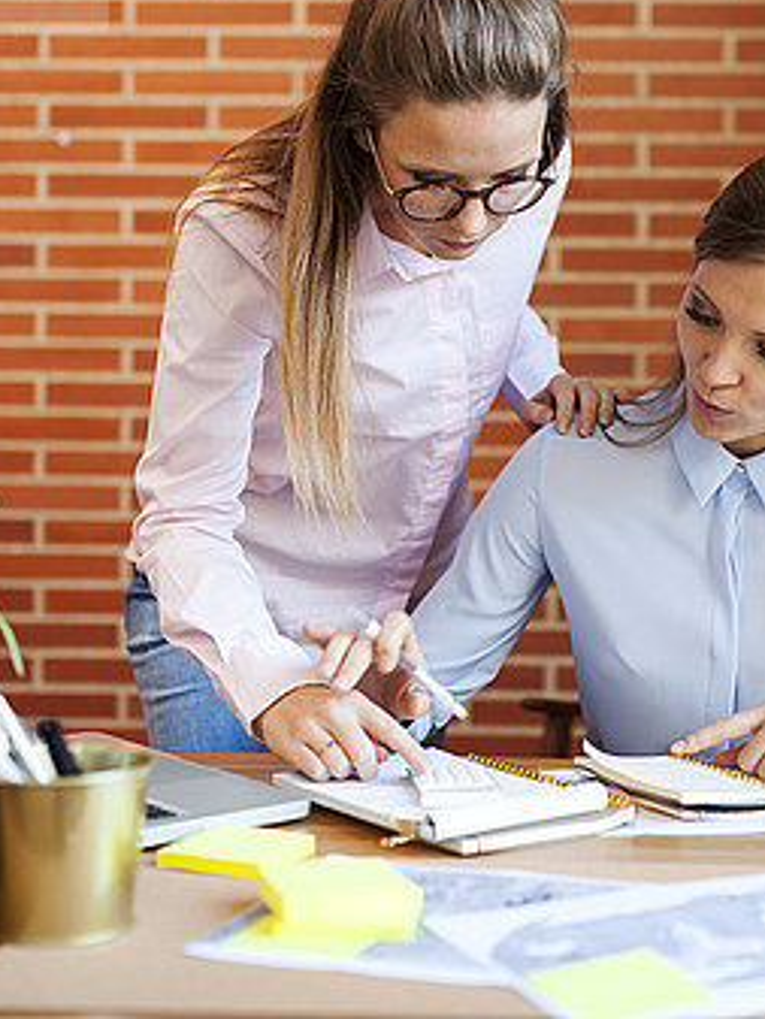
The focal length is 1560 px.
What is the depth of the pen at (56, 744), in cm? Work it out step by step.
Opposite edges: (43, 718), (73, 776)
Actual span parallel to the image plane ≈ 4.1 cm
Span in the image = sqrt((73 - 43)^2 + (776 - 718)^2) = 65 px
Distance = focal length * actual span / span in the image = 1560 * 4.1 / 65 = 98.4 cm
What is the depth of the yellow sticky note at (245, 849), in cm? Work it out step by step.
Opposite edges: (156, 853), (317, 852)
Actual span parallel to the image plane ≈ 12.0 cm
Span in the image = sqrt((317 - 156)^2 + (853 - 852)^2) = 161 px
Distance = focal length * actual span / span in the image = 1560 * 12.0 / 161 = 116.3 cm
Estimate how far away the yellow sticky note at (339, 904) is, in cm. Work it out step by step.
Opposite edges: (258, 892), (424, 902)
Actual span parallel to the image plane ≈ 10.8 cm
Span in the image = sqrt((424 - 258)^2 + (902 - 892)^2) = 166 px
Distance = focal length * actual span / span in the image = 1560 * 10.8 / 166 = 101.5 cm
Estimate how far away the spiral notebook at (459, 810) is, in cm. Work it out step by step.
Opposite edges: (277, 773), (618, 828)
Actual span parallel to the image plane ≈ 28.1 cm
Span in the image = sqrt((618 - 277)^2 + (828 - 773)^2) = 345 px
Distance = focal length * actual span / span in the image = 1560 * 28.1 / 345 = 127.1 cm
